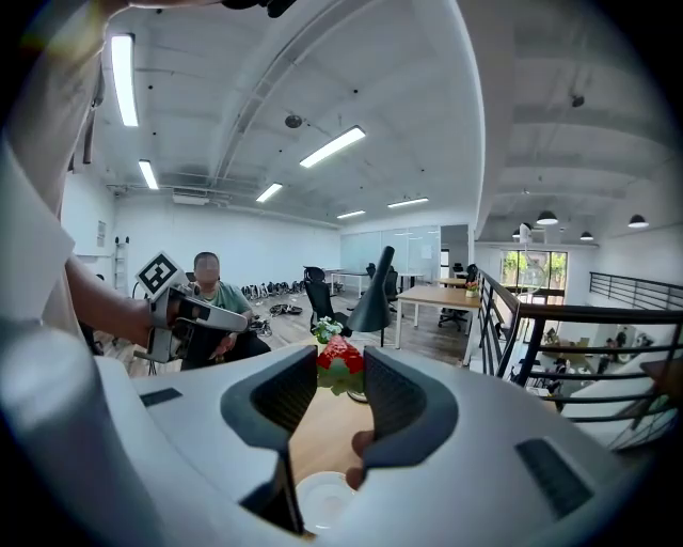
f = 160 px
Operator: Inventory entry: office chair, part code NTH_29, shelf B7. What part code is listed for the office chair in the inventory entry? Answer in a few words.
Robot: NTH_29
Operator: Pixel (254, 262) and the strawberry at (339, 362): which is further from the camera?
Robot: pixel (254, 262)
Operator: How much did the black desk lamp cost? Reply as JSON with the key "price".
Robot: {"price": "can't tell from the photo"}
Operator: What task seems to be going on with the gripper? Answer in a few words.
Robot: Picking up and moving an object
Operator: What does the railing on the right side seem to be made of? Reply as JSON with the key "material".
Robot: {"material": "metal"}
